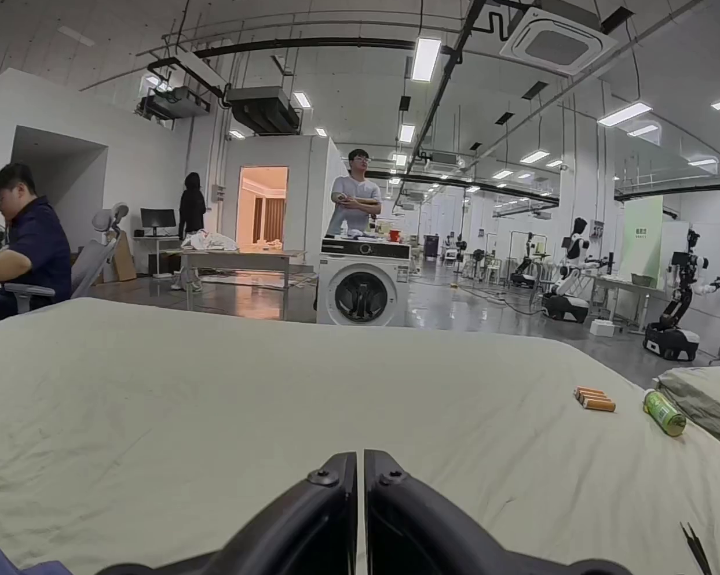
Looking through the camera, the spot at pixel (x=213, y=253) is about 6.9 feet away.
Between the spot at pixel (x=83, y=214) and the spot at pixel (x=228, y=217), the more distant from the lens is the spot at pixel (x=228, y=217).
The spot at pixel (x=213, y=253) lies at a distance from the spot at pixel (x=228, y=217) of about 18.1 feet.
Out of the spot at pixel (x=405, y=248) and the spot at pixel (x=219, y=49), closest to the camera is the spot at pixel (x=405, y=248).
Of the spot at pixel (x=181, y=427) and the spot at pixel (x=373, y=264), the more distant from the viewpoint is the spot at pixel (x=373, y=264).
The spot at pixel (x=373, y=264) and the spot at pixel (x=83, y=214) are 18.1 feet apart.
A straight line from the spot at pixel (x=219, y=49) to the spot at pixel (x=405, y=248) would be 15.1 feet long.
